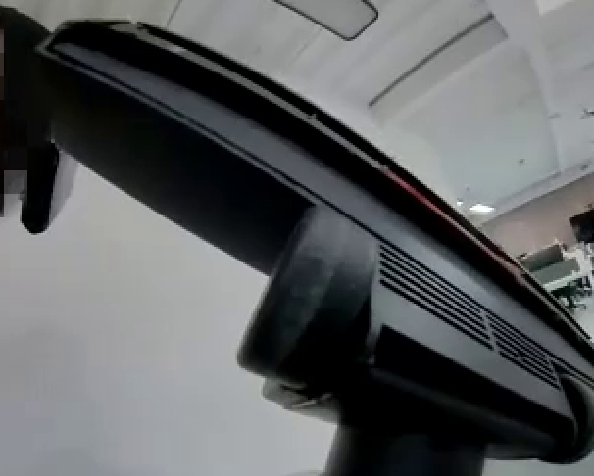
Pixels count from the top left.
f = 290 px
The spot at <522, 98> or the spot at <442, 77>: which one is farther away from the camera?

The spot at <522, 98>, I'd say.

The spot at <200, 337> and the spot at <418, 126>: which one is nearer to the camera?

That would be the spot at <200, 337>.

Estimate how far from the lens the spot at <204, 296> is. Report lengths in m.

Around 0.92 m.

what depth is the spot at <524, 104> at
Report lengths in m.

I'd say 2.41 m.

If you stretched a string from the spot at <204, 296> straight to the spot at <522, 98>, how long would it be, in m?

~3.11 m

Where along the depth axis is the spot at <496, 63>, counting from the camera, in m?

It's about 1.93 m away.

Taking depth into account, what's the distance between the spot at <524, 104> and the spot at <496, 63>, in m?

About 0.83 m, straight-line.

